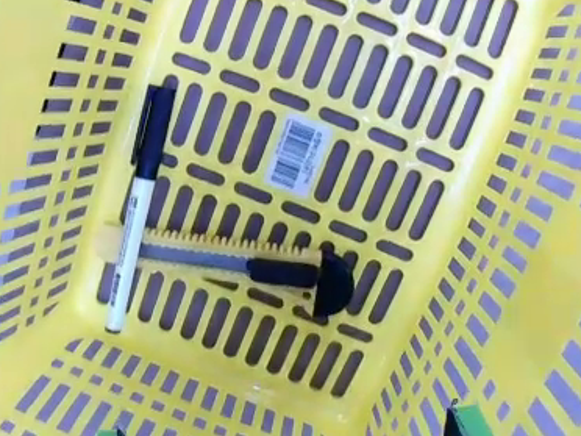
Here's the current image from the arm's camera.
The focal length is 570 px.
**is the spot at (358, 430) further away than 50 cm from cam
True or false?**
false

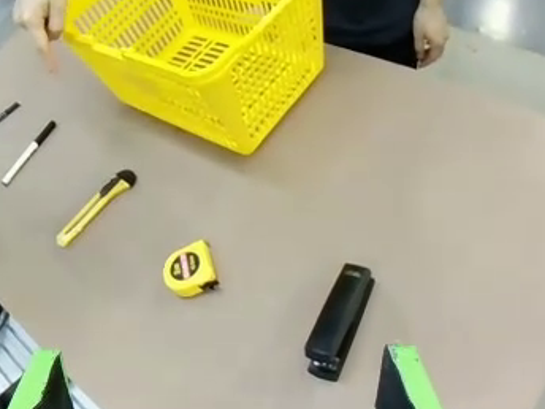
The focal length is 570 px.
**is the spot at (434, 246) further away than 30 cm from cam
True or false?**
true

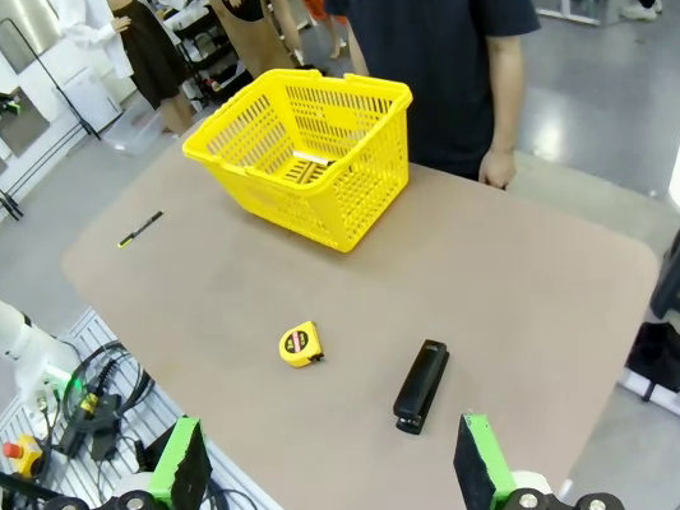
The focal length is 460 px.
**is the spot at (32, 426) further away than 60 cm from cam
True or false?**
true

